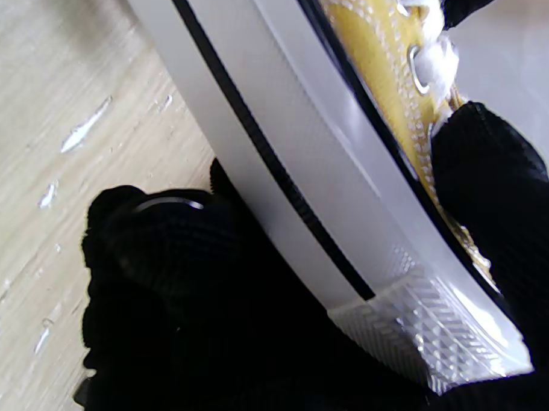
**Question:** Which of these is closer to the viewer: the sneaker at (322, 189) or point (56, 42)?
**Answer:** The sneaker at (322, 189)

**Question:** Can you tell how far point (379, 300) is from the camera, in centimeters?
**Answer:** Roughly 6.5 cm

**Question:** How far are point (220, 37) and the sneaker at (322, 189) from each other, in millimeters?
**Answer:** Roughly 32 mm

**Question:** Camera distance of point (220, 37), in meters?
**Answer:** Roughly 0.058 m

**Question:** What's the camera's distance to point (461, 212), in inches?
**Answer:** Roughly 2.8 in

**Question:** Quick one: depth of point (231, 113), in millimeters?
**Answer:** Roughly 62 mm

